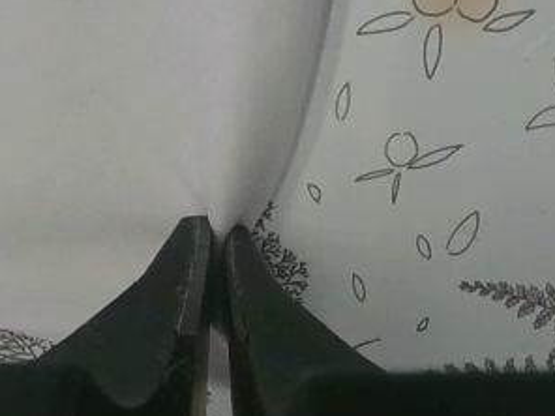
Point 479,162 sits 15 centimetres from the camera.
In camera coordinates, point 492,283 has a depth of 15 centimetres.
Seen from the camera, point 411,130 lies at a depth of 15 centimetres.
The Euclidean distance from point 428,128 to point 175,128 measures 5 centimetres.
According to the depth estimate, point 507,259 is 15 centimetres from the camera.
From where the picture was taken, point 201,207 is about 15 centimetres away.
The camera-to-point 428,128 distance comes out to 15 centimetres.
